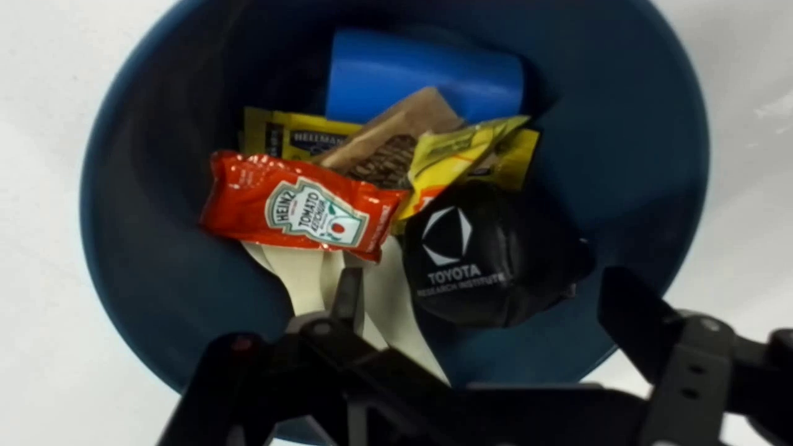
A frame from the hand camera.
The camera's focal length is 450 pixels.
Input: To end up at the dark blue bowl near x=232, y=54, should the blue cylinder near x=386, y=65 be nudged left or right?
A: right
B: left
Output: B
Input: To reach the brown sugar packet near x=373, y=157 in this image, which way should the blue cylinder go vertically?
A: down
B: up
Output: A
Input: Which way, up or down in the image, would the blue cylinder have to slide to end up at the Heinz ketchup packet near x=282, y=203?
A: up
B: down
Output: B
